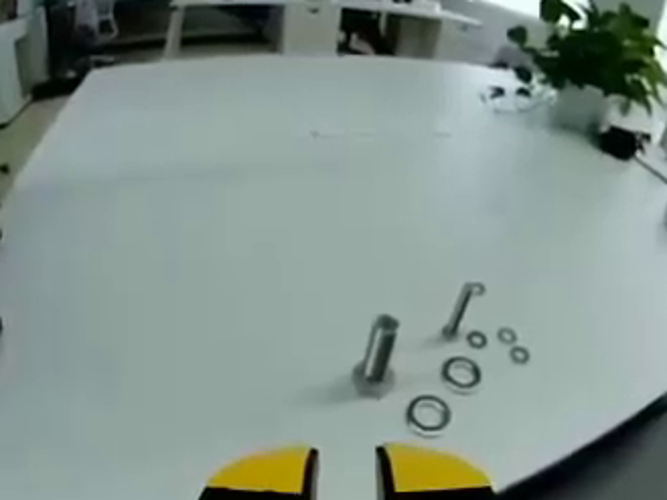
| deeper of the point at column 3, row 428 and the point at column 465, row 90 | The point at column 465, row 90 |
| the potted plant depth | 797mm |
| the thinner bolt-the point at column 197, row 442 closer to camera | The point at column 197, row 442 |
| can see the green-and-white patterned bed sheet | Nope |
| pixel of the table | column 171, row 229 |
